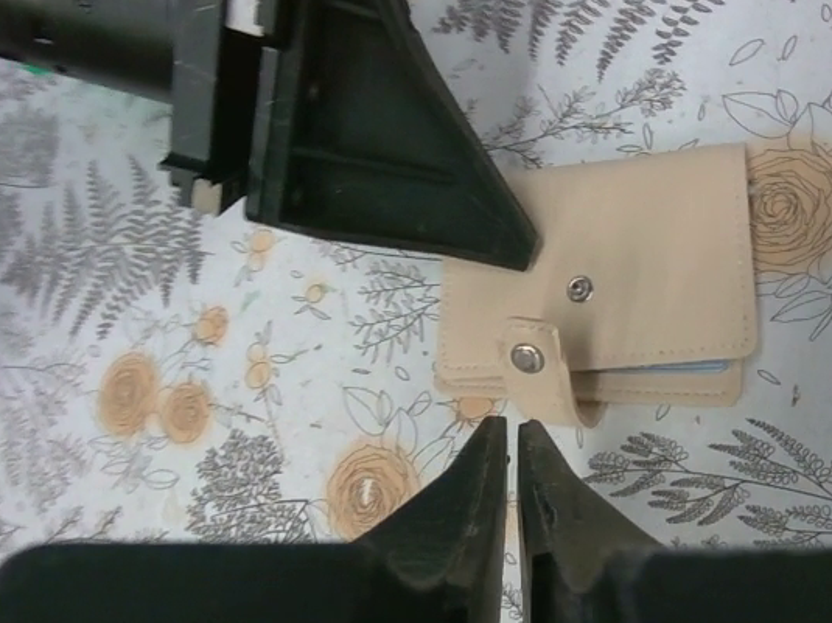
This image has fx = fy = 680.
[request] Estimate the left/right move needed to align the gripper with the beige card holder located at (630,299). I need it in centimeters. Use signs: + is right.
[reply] 3.7
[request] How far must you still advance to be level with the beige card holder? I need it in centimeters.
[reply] 6.8
